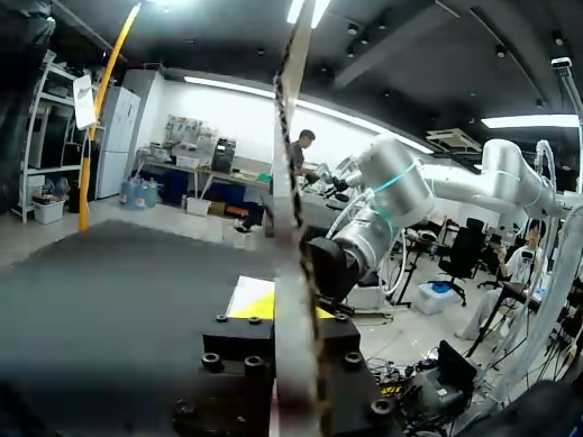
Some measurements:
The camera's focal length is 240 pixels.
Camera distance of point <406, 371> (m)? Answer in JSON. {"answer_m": 1.14}
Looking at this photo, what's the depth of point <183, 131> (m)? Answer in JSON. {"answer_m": 4.34}
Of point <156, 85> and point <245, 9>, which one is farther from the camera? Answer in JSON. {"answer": "point <156, 85>"}
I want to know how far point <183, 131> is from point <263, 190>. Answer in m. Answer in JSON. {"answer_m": 2.11}
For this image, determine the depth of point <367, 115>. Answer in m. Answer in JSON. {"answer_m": 4.64}
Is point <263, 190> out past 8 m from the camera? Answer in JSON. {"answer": false}
